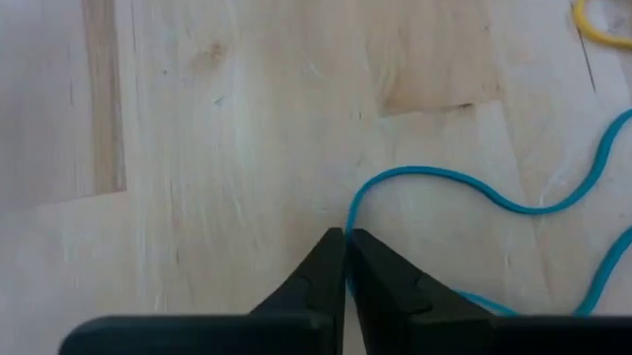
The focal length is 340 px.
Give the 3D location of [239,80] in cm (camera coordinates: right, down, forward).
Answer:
(-2.6, -3.3, 11.5)

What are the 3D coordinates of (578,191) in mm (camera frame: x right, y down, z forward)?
(83, 4, 106)

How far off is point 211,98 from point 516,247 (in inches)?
4.28

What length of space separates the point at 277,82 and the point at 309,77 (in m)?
0.01

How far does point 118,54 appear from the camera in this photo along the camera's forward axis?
0.12m

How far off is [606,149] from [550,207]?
1.05 inches

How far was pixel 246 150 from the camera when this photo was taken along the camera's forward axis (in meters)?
0.11

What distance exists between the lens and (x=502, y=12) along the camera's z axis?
0.12m

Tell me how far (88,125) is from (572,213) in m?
0.16

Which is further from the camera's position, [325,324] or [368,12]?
[368,12]

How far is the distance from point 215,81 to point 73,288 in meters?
0.08

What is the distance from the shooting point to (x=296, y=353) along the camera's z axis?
0.115ft

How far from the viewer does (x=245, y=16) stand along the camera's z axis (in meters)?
0.12

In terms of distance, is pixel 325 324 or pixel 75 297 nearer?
pixel 325 324

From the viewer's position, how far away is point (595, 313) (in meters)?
0.10

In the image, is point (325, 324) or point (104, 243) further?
point (104, 243)

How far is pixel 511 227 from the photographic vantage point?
4.12 inches

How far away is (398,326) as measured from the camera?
0.06 metres

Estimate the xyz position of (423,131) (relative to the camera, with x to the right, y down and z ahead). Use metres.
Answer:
(0.035, -0.015, 0.111)

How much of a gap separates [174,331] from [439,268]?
8.7cm

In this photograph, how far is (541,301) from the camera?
100 mm
